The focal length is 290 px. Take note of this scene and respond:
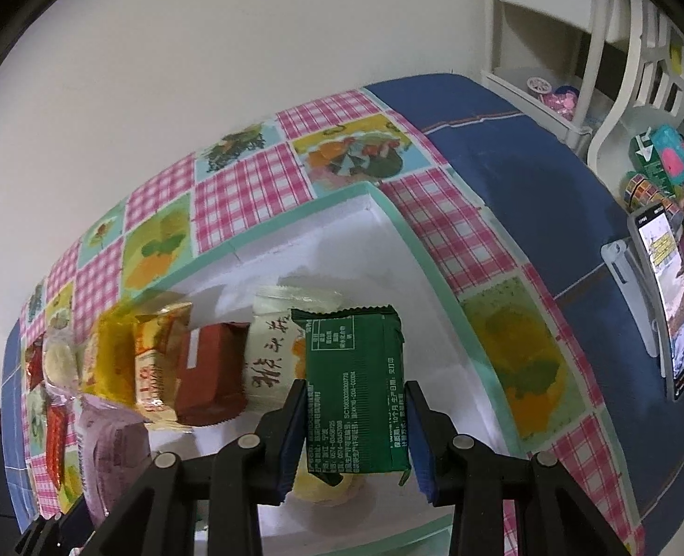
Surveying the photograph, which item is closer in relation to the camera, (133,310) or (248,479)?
(248,479)

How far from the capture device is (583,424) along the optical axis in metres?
0.124

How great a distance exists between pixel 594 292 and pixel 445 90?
33.9cm

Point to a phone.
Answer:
(670, 305)

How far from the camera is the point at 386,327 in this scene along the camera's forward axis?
0.118m

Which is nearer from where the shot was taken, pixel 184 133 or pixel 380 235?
pixel 380 235

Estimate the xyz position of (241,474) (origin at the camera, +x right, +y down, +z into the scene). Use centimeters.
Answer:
(-2.6, 4.9, 5.7)

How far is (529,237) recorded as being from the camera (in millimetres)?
202

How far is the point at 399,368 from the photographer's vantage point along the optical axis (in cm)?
10.7

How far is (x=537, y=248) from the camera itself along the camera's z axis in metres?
0.196

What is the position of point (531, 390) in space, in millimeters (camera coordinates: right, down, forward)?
(124, 70, 147)

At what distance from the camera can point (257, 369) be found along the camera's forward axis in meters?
0.167

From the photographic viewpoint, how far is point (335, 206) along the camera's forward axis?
0.227 meters

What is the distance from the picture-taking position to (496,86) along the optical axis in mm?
354

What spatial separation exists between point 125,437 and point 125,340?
0.121 metres

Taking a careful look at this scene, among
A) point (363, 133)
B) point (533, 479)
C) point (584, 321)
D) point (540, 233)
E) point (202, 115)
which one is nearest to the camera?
point (533, 479)

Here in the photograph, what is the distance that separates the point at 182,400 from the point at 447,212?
242 millimetres

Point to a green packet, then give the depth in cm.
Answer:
(356, 389), 10.4 cm

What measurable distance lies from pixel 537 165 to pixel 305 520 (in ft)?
1.249
